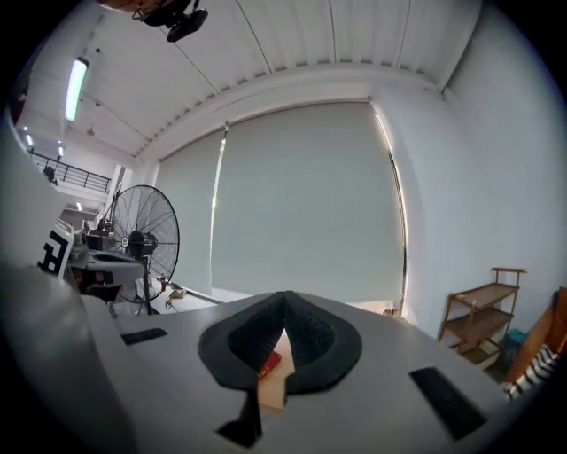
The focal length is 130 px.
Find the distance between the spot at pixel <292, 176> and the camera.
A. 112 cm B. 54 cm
A
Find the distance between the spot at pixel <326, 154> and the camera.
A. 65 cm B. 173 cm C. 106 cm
C
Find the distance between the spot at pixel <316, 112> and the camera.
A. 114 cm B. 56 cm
A
